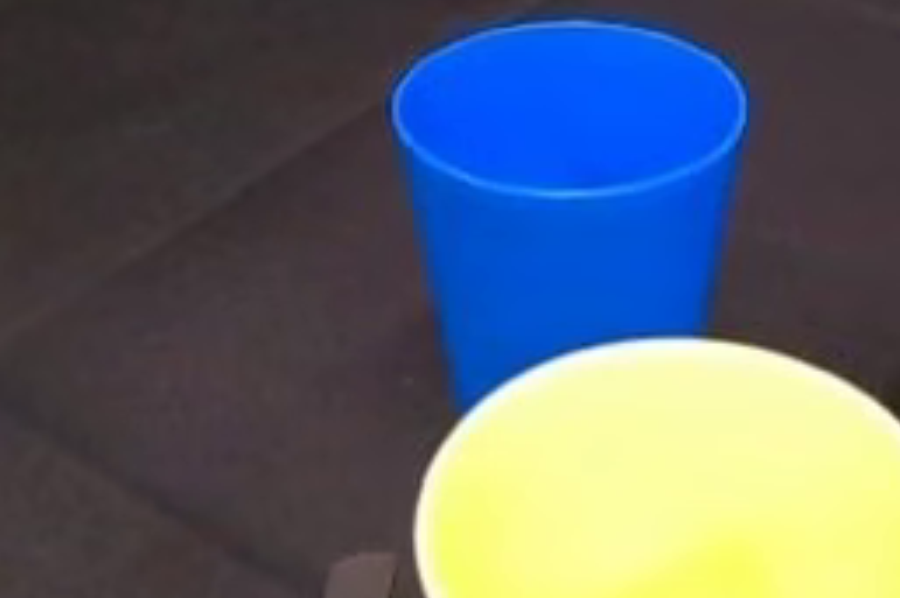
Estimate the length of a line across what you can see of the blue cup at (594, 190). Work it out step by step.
Physical size ≈ 5.8 cm
Edges: (417, 233), (738, 157)
Size in pixels = √((738 - 417)² + (233 - 157)²) = 330 px
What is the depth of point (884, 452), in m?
0.172
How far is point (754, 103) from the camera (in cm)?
41.4
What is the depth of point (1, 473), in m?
0.279
